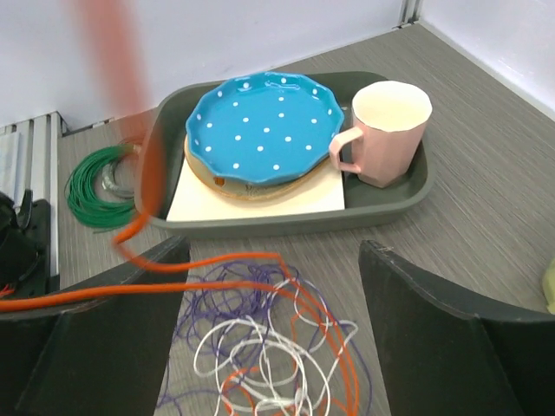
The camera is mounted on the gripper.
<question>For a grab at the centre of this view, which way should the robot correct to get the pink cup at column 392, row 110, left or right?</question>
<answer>right</answer>
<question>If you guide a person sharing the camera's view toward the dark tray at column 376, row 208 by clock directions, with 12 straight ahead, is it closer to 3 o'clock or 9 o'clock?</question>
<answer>3 o'clock</answer>
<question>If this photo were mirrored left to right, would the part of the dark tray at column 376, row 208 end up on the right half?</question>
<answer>no</answer>
